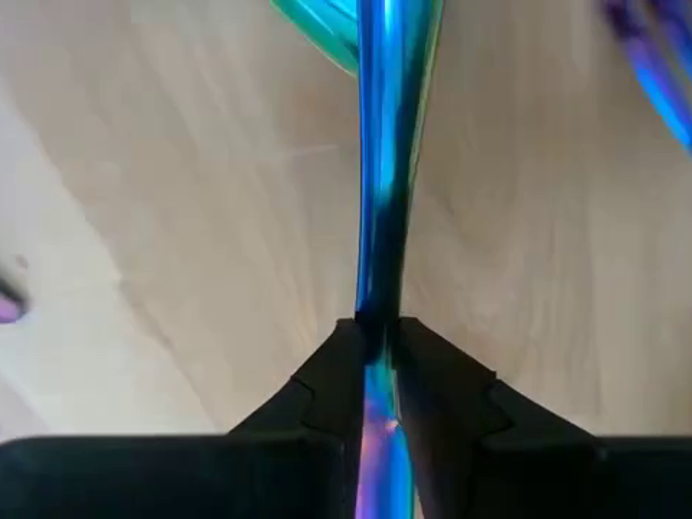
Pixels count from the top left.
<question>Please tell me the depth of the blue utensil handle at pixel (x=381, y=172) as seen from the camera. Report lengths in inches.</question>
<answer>3.8 inches</answer>
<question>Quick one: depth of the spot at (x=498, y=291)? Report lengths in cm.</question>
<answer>13.7 centimeters</answer>
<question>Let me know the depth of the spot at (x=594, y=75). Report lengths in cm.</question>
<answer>10.3 centimeters</answer>
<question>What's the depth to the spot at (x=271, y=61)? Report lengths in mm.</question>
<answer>114 millimeters</answer>
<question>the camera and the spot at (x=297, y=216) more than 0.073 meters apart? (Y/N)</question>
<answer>Y</answer>
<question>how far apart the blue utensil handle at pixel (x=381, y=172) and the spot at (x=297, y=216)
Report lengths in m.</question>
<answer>0.044 meters</answer>
